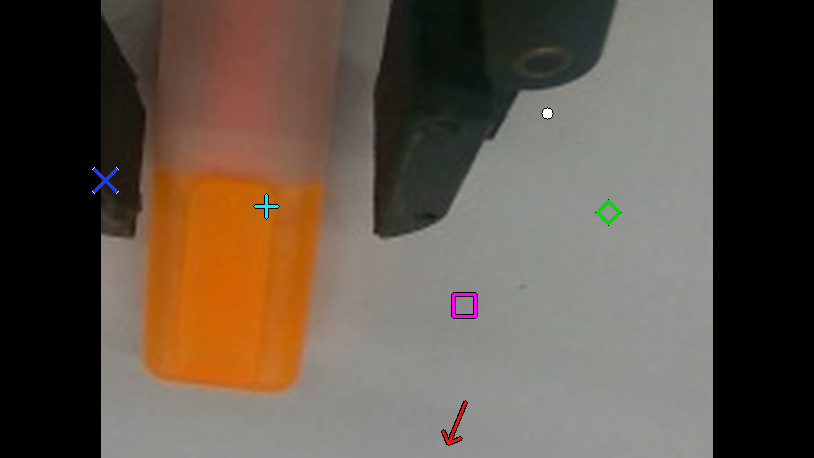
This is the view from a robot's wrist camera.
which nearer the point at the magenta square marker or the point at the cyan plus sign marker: The point at the cyan plus sign marker
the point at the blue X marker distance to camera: 80 mm
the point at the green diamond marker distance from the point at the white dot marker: 21 mm
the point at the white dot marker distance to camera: 119 mm
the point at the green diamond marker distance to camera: 125 mm
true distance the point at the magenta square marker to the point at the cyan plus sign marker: 42 mm
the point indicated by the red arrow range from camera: 134 mm
